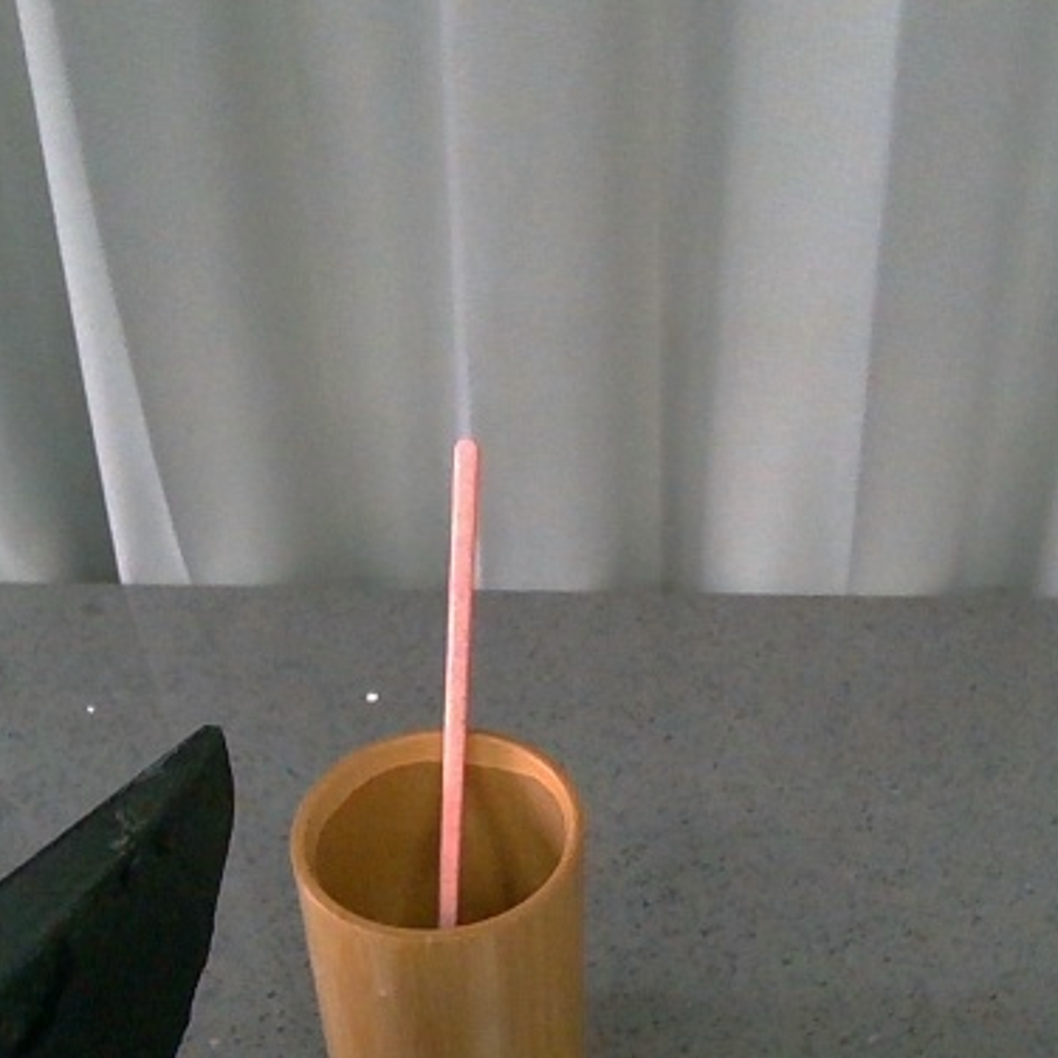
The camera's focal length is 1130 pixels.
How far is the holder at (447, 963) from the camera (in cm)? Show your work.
Actual size ≈ 7.3 cm
Edge pixels: (310, 953), (581, 949)
Size in the image = sqrt((581 - 310)^2 + (953 - 949)^2) = 271 px
Depth = focal length * actual size / size in the image = 1130 * 7.3 / 271 = 30.4 cm
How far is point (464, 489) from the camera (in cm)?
33.8
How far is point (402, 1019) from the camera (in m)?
0.295
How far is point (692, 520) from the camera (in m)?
0.644
